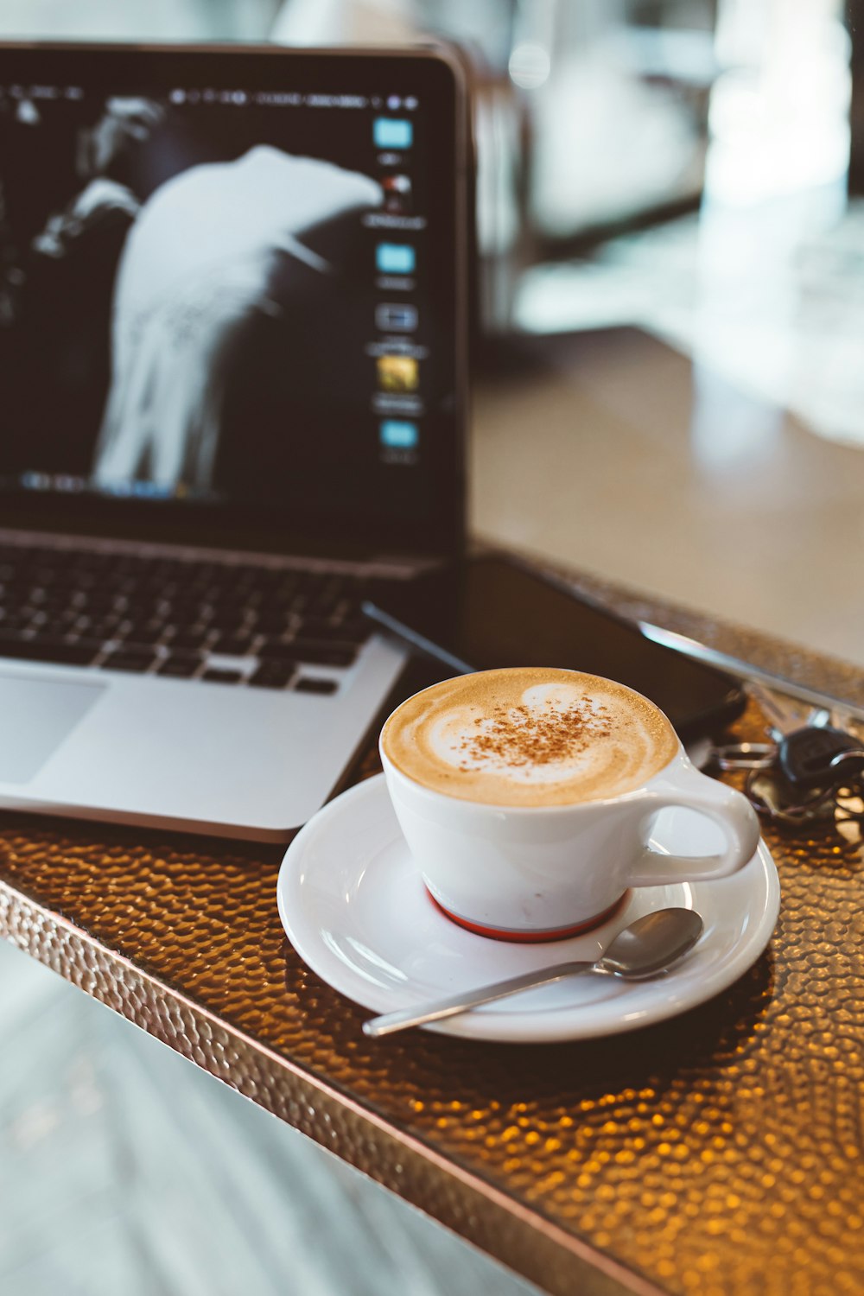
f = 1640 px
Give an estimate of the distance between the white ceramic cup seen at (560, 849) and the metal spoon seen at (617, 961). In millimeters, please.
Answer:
Around 38 millimeters, point to point.
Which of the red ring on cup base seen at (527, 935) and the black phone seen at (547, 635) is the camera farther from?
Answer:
the black phone
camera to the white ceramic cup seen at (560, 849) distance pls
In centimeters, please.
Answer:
Around 47.0 centimeters.
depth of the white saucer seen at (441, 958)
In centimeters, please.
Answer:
48.8 centimeters, roughly.
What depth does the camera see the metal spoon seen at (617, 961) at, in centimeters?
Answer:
Close to 47.7 centimeters.
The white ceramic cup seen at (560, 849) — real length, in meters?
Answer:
I'd put the white ceramic cup seen at (560, 849) at 0.100 meters.
